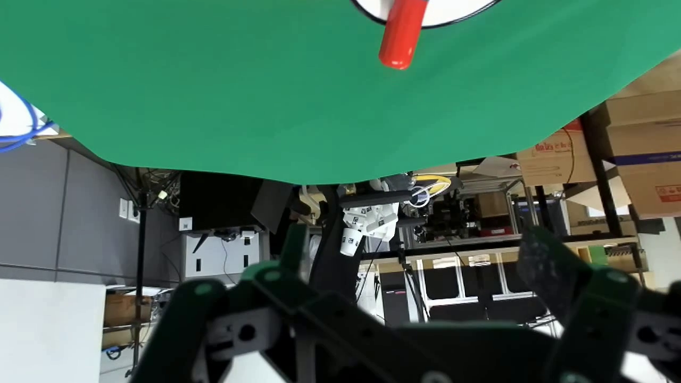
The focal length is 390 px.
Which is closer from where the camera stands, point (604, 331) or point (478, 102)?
point (604, 331)

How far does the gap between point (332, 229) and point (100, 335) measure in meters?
1.595

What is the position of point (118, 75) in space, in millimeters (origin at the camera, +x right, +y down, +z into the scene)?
(-218, -115, 380)

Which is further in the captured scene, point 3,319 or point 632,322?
point 3,319

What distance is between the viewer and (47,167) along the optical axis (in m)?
2.099

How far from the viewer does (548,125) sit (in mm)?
587

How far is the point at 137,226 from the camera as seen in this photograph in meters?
2.683

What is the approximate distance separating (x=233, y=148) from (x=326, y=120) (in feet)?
0.499

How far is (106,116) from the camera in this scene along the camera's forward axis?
17.91 inches

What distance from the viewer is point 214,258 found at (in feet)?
8.744

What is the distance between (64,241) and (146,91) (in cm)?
216.3

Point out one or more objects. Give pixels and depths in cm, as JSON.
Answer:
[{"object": "marker", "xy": [403, 38], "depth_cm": 21.8}]

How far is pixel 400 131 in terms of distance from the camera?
560 mm

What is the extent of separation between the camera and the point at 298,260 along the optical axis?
0.420 ft

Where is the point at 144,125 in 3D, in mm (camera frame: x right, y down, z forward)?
(-243, -84, 481)

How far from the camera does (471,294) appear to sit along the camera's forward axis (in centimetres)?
290.9

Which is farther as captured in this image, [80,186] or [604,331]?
[80,186]

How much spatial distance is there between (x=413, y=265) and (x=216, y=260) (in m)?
1.344
